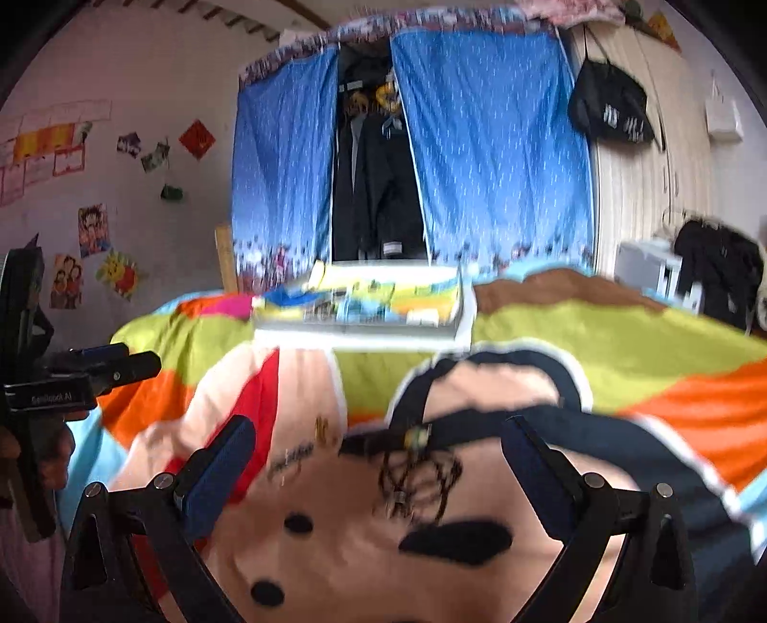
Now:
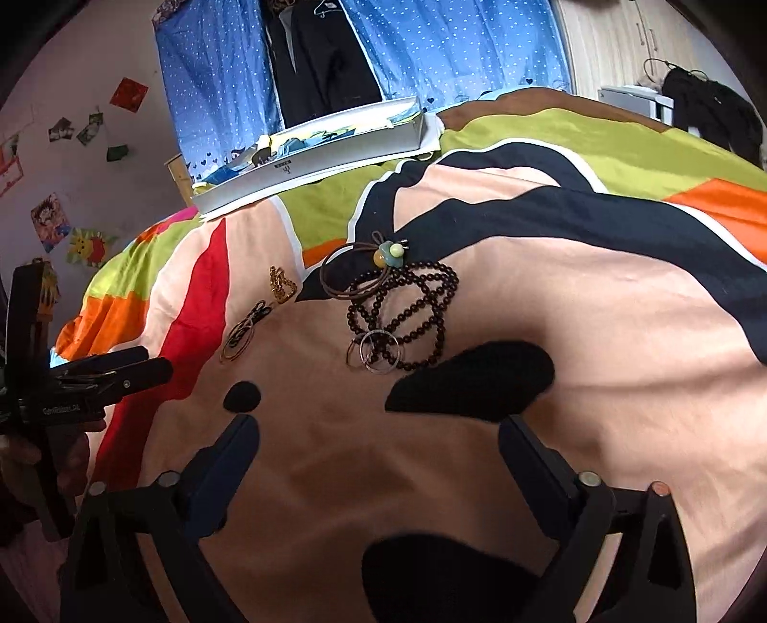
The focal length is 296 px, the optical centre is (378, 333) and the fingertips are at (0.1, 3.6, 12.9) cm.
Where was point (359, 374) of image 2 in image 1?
[382, 521]
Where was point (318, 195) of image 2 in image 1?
[366, 367]
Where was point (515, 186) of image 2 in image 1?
[520, 395]
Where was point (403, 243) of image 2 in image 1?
[428, 429]
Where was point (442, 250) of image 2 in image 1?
[455, 439]
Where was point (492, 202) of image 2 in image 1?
[500, 412]
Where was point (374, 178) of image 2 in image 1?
[414, 365]
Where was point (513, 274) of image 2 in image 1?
[501, 470]
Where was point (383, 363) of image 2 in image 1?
[400, 517]
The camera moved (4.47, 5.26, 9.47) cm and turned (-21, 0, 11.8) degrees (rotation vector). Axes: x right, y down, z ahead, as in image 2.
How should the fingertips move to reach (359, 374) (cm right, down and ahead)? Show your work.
Same point in image 1: (382, 521)
Lens distortion: too large to triangulate
Depth by eye ~ 20.4 cm
Right of the camera = (x - centre x) * depth / focal length = (359 - 378) * 20.4 / 296 = -1.3 cm
Down from the camera = (y - centre y) * depth / focal length = (374 - 333) * 20.4 / 296 = 2.8 cm
Offset = (right, down, depth) - fingertips = (-1.3, 2.8, 20.4) - (0.1, 3.6, 12.9) = (-1.4, -0.8, 7.5) cm
Between the fingers? no
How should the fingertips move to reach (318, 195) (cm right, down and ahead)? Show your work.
Same point in image 1: (366, 367)
Lens distortion: too large to triangulate
Depth by eye ~ 29.4 cm
Right of the camera ~ -6.6 cm
Down from the camera ~ -15.2 cm
Offset = (right, down, depth) - fingertips = (-6.6, -15.2, 29.4) - (0.1, 3.6, 12.9) = (-6.7, -18.8, 16.5) cm
Between the fingers? no
